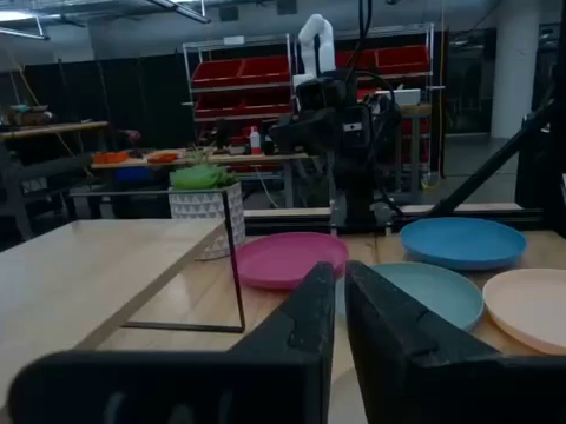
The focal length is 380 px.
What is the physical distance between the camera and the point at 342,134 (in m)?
0.581

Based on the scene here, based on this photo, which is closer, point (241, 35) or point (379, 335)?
point (379, 335)

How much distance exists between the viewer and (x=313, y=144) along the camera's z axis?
0.560 metres

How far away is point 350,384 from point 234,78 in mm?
3951

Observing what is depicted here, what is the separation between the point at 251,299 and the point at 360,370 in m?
0.469

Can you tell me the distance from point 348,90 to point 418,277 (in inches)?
12.76

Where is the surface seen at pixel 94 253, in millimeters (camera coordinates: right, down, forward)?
(-164, 37, 346)

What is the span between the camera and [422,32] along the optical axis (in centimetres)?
388.4

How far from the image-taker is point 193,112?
3.956 m

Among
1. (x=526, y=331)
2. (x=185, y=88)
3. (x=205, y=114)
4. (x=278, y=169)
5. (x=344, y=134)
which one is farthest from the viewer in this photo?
(x=185, y=88)

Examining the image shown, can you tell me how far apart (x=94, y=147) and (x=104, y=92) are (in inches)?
34.11

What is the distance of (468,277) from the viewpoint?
54.2 centimetres

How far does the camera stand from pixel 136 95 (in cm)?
433.3

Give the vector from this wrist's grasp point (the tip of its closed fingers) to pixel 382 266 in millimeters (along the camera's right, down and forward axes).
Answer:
(131, 62, 453)

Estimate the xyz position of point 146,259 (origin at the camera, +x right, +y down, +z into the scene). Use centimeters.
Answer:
(-11.1, 3.9, 32.2)

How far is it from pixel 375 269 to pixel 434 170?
3250 mm

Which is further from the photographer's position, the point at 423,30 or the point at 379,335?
the point at 423,30

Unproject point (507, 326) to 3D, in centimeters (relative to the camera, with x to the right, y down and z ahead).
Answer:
(25.2, 12.9, 40.7)

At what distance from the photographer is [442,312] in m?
0.455

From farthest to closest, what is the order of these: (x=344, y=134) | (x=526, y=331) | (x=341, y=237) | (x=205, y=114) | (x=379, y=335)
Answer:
(x=205, y=114), (x=341, y=237), (x=344, y=134), (x=526, y=331), (x=379, y=335)

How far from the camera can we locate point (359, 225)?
0.748 m

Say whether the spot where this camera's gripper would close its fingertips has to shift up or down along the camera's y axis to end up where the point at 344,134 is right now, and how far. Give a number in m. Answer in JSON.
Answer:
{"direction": "up", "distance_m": 0.138}

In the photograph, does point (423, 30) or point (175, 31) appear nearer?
point (423, 30)

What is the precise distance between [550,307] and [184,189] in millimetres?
565

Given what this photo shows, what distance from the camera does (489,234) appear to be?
0.631 meters

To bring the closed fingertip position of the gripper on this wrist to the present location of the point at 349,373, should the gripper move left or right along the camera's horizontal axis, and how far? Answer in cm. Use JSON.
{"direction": "right", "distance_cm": 4.8}

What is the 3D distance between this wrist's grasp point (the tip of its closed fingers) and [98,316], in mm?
190
